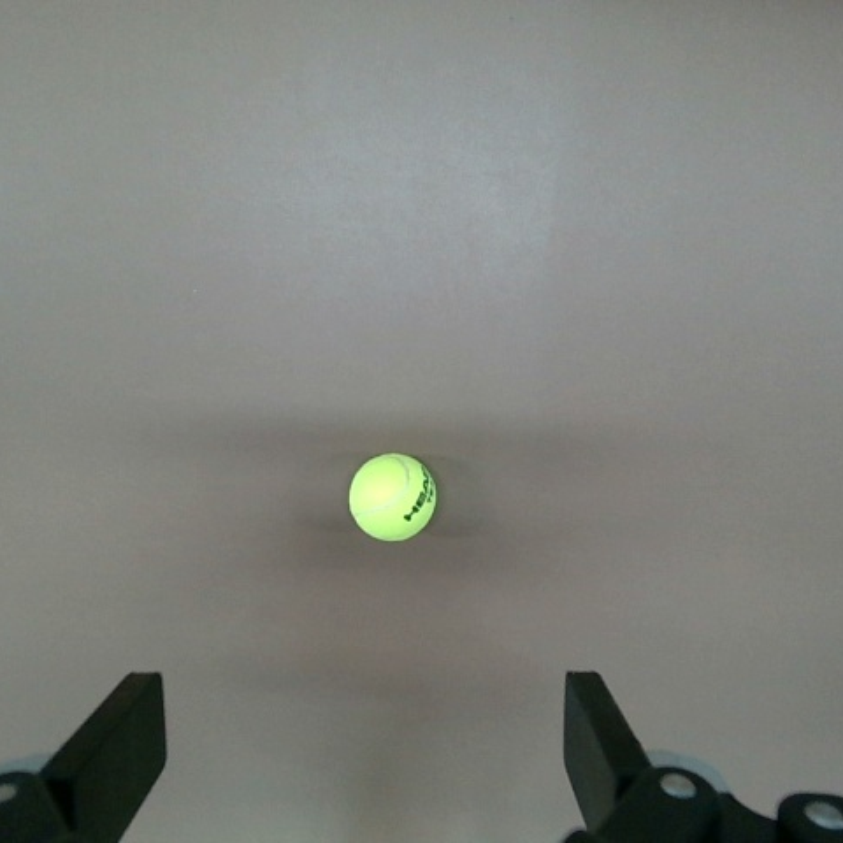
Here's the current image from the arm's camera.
<question>By how much should the gripper move forward to bring its tips level with the tennis ball seen at (394,483)?
(1) 124.7 cm
(2) 32.3 cm
(3) 63.4 cm</question>
<answer>(2) 32.3 cm</answer>
